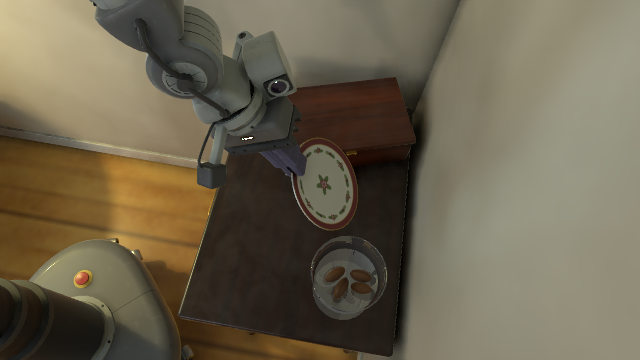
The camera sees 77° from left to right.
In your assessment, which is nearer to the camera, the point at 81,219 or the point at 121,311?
the point at 121,311

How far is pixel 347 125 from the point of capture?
80.8 cm

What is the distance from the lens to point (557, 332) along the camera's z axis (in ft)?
0.893

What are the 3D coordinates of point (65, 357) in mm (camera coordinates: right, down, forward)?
(-546, 381, 872)

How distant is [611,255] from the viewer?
9.19 inches

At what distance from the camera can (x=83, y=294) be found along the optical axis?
105.3cm

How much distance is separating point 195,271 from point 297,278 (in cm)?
18.9

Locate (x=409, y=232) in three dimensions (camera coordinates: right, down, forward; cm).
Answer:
(18.2, 10.6, 82.4)

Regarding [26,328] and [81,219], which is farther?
[81,219]

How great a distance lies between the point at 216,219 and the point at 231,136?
35.9 cm

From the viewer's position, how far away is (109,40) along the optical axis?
97.5 centimetres

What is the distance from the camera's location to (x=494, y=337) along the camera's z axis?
1.194 ft

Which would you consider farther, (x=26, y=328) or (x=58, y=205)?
(x=58, y=205)

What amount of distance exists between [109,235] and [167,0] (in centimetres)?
126.6

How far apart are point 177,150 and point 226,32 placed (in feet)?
2.158

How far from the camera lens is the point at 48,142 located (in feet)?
5.028

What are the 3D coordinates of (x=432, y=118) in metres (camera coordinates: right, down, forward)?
(0.219, -0.120, 0.790)

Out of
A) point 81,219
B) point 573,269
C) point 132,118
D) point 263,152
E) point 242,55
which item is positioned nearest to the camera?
point 573,269

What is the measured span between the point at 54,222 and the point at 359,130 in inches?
46.81

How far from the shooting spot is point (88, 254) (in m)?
1.100

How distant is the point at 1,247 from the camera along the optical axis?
1.359m

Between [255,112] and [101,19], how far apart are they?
0.557ft

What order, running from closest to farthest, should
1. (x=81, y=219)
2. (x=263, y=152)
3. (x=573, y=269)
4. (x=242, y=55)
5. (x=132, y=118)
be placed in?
(x=573, y=269)
(x=242, y=55)
(x=263, y=152)
(x=132, y=118)
(x=81, y=219)
